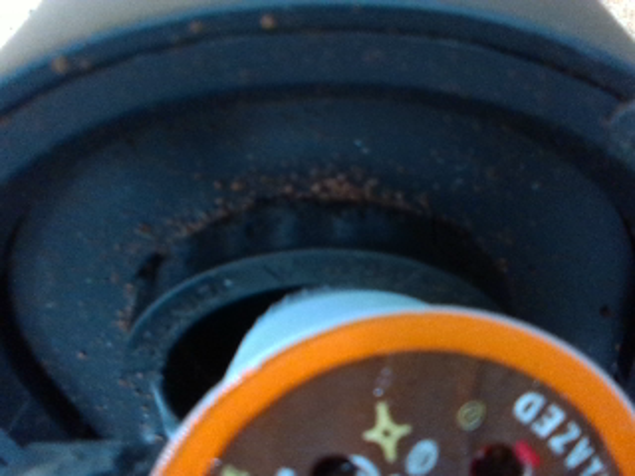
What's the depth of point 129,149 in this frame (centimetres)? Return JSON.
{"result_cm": 7}
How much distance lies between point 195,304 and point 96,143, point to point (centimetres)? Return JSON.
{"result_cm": 2}
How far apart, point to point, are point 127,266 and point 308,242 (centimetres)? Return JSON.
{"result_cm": 3}
